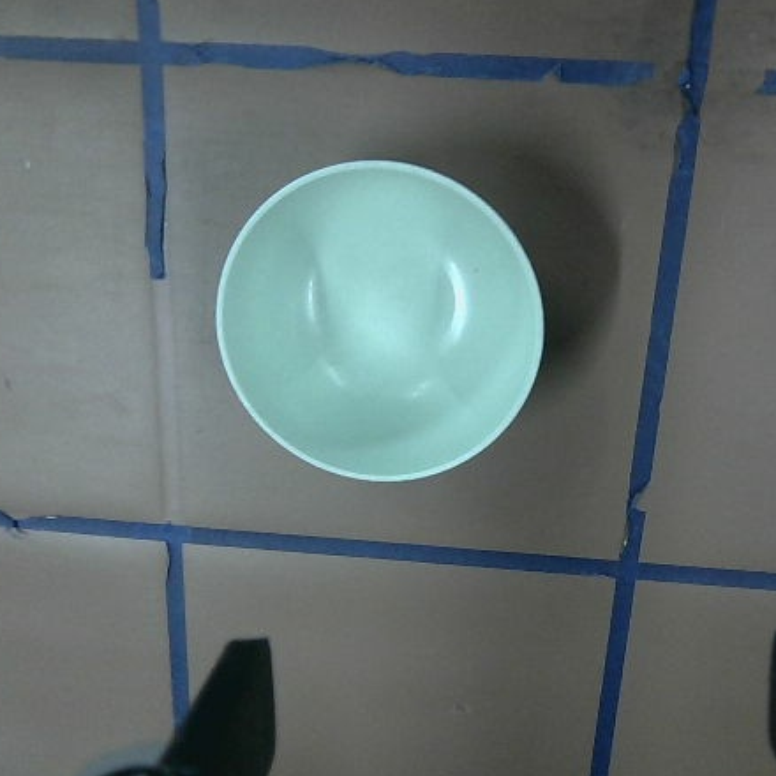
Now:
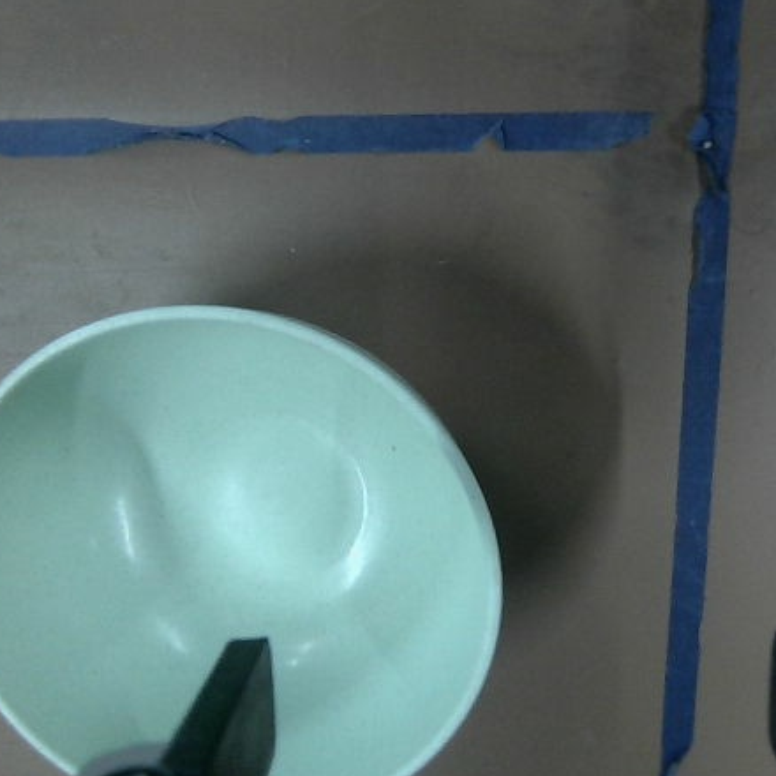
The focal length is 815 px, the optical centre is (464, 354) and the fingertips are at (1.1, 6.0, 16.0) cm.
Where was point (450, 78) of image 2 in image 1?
[531, 34]
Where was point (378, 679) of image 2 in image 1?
[455, 413]
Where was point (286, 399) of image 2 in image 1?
[415, 230]
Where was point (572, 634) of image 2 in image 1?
[577, 403]
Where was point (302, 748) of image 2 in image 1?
[410, 447]
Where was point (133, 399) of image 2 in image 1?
[320, 225]
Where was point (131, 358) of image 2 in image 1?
[330, 196]
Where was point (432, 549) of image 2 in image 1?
[498, 330]
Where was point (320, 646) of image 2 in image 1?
[421, 395]
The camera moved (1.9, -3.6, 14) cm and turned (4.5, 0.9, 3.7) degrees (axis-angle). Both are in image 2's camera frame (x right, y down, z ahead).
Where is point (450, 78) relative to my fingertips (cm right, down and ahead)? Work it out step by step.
Match in image 1: (531, 34)
Lens distortion: small
Without the rotation = (531, 34) rotated by (-4.5, -0.9, -3.7) degrees = (498, 103)
Disparity in x = 498 − 450 = 48 px
Pixels from centre = 498 − 464 = 34 px
Depth = (focal length × move right − pixels from centre × move ahead) / disparity = (815 × 1.9 − 34 × 14) / 48 = (1548.5 − 476) / 48 = 1072.5 / 48 = 22.3 cm
Right of the camera = (x − centre x) × depth / focal length = (450 − 464) × 22.3 / 815 = -0.4 cm
Down from the camera = (y − centre y) × depth / focal length = (78 − 354) × 22.3 / 815 = -7.6 cm
Offset = (right, down, depth) − fingertips = (-0.4, -7.6, 22.3) − (1.1, 6.0, 16.0) = (-1.5, -13.6, 6.3) cm
Would the fingertips close on that exact spot? no
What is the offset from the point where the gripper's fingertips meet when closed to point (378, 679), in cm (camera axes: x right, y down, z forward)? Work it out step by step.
Match in image 1: (455, 413)
Lens distortion: small
Without the rotation = (455, 413) rotated by (-4.5, -0.9, -3.7) degrees = (448, 479)
Disparity in y = 479 − 679 = -200 px
Pixels from centre = 479 − 354 = 125 px
Depth = (focal length × move down − pixels from centre × move ahead) / disparity = (815 × (-3.6) − 125 × 14) / (-200) = (-2934 − 1750) / (-200) = -4684 / (-200) = 23.4 cm
Right of the camera = (x − centre x) × depth / focal length = (378 − 464) × 23.4 / 815 = -2.5 cm
Down from the camera = (y − centre y) × depth / focal length = (679 − 354) × 23.4 / 815 = 9.3 cm
Offset = (right, down, depth) − fingertips = (-2.5, 9.3, 23.4) − (1.1, 6.0, 16.0) = (-3.6, 3.3, 7.4) cm
Would the fingertips close on that exact spot? no
